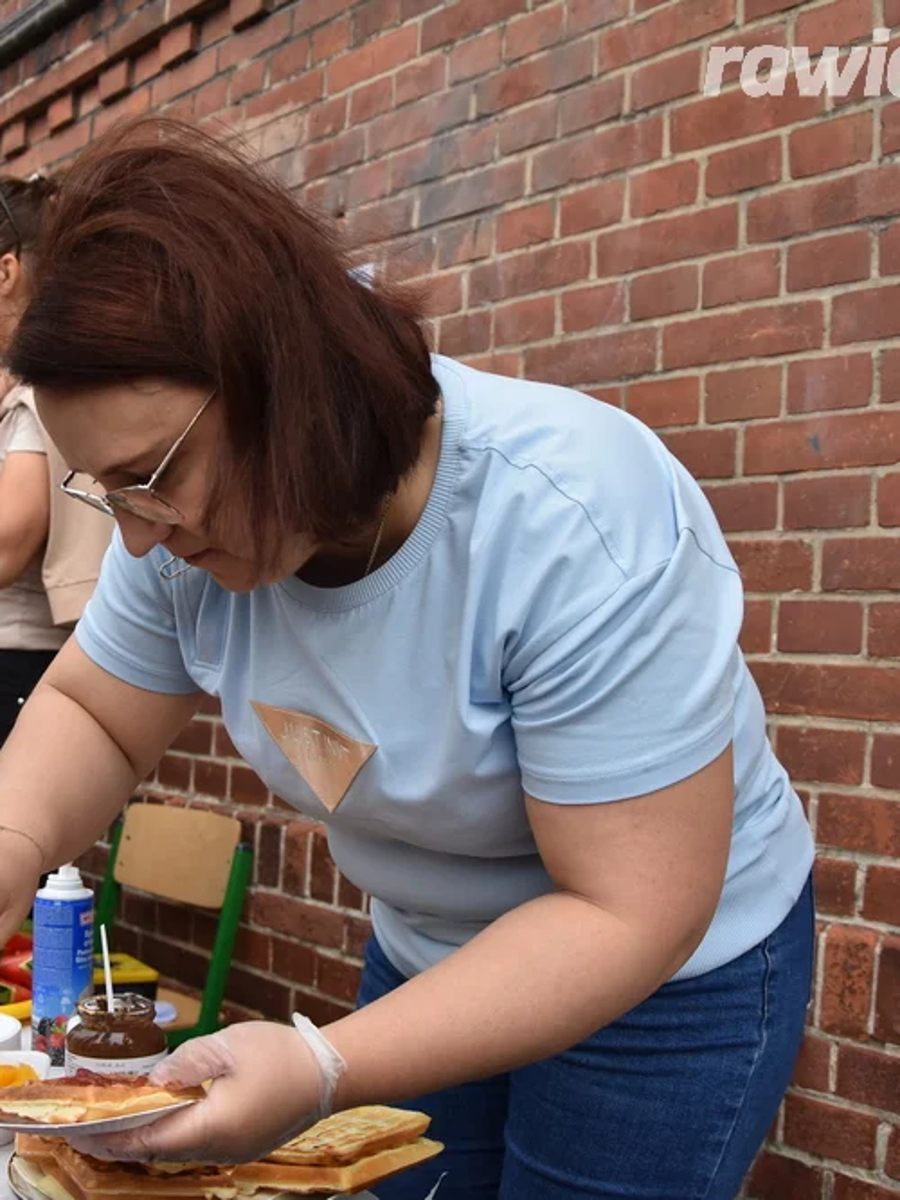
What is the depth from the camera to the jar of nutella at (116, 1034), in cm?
132.3
